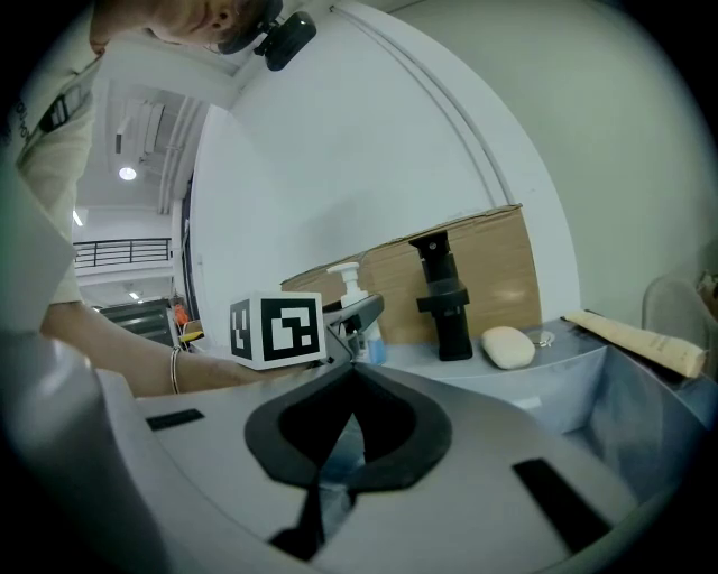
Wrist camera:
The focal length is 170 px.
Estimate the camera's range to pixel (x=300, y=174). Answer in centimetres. Around 47.1 cm.
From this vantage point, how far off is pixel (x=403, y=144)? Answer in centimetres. Around 31.1 cm.
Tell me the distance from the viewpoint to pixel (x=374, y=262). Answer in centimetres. Around 33.9 cm.
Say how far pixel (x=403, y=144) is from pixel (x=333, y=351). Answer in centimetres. Around 42.8 cm.
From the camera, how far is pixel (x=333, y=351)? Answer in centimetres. Around 16.3 cm.
